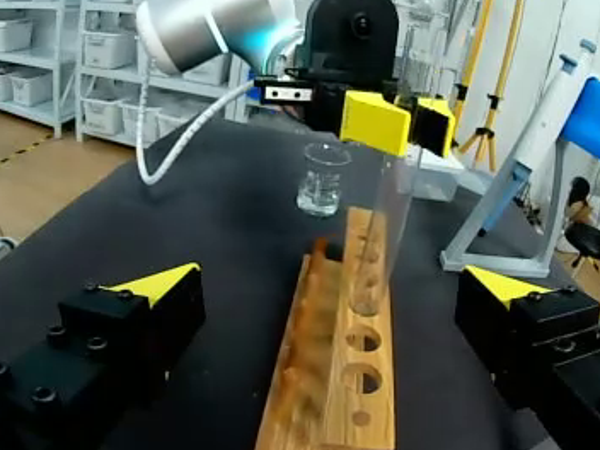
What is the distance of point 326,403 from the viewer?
169 mm

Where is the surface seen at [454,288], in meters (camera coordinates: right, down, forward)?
(0.176, 0.082, 0.392)

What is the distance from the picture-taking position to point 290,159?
0.645m

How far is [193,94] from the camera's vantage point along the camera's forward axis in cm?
220.7

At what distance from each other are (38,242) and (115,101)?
2.032 metres

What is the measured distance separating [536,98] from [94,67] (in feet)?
10.061

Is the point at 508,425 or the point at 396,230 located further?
the point at 508,425

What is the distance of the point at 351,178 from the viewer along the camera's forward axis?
61.9 cm

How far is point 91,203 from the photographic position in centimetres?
41.5

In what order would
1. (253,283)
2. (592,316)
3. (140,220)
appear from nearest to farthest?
(592,316) < (253,283) < (140,220)

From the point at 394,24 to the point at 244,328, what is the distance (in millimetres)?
279

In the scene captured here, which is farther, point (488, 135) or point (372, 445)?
point (488, 135)

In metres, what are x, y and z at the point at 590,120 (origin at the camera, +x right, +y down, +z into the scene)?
(0.264, -0.080, 0.239)

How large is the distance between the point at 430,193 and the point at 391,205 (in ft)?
1.420

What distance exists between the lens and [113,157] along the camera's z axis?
2103 mm

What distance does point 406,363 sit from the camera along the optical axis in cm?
29.5

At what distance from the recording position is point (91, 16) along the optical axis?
2.055 m
